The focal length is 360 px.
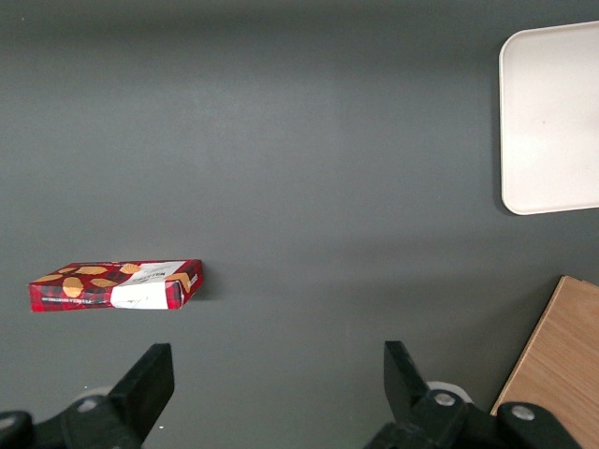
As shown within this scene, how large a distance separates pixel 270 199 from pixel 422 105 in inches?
10.45

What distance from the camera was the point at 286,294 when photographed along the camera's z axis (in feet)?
1.909

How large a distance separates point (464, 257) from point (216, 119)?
43.7 cm

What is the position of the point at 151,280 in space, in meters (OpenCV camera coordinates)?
(-0.200, 0.067, 0.479)

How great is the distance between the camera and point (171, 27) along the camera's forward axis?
522mm

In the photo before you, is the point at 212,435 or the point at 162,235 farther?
the point at 212,435

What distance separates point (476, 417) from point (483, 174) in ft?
1.717

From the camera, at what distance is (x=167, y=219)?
562 millimetres

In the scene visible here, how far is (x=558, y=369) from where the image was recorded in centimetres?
51.9

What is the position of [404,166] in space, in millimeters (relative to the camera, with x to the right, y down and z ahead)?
(155, -96, 548)

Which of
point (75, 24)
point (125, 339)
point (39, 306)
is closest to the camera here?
point (39, 306)

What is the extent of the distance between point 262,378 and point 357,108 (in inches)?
18.07

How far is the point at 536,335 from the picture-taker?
0.564m

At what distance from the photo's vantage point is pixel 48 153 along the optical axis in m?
0.548

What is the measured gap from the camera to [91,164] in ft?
1.804

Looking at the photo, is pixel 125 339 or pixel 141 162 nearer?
pixel 141 162

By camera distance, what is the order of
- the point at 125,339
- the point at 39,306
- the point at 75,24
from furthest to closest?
the point at 125,339 > the point at 75,24 > the point at 39,306

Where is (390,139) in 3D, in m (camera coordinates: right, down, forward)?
(0.133, -0.134, 0.542)

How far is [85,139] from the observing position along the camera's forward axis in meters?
0.545

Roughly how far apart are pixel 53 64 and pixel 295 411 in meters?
0.663

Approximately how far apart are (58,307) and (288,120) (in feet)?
1.307

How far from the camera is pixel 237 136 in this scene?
543 mm

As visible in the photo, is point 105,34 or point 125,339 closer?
point 105,34
